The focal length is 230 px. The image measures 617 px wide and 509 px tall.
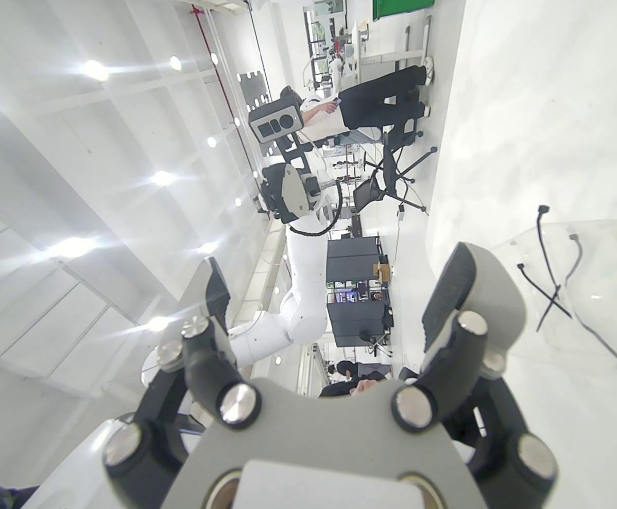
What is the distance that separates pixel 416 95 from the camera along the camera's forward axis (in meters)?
2.111

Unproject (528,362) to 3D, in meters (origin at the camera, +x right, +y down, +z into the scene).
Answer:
(0.212, 0.104, 0.209)

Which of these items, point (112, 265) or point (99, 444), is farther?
point (112, 265)

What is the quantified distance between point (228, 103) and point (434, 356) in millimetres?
7031

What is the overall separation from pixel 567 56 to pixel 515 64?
0.194 feet

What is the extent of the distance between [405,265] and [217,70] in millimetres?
6089

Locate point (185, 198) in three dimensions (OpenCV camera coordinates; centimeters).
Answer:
(-222.7, -104.3, 437.5)

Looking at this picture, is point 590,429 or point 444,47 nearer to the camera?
point 590,429

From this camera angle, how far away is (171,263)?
13.422 ft

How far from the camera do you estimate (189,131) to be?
14.736ft

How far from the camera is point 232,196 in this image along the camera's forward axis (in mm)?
5448

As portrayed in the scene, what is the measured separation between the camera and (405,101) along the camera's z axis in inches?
81.39

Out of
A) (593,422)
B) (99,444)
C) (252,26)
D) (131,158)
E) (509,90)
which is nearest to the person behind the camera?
(593,422)

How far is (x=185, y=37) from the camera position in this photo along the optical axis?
15.236 feet

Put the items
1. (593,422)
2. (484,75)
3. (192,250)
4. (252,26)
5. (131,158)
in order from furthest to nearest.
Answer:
(252,26), (192,250), (131,158), (484,75), (593,422)

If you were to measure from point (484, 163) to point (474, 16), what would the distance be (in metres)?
0.174

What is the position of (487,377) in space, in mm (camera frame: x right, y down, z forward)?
(56, 38, 69)

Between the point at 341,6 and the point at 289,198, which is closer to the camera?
the point at 289,198

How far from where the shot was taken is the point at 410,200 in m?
2.812

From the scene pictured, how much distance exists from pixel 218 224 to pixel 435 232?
16.825 ft

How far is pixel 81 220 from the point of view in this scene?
133.92 inches

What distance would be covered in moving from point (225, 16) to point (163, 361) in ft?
25.081

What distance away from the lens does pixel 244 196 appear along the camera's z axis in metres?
5.827
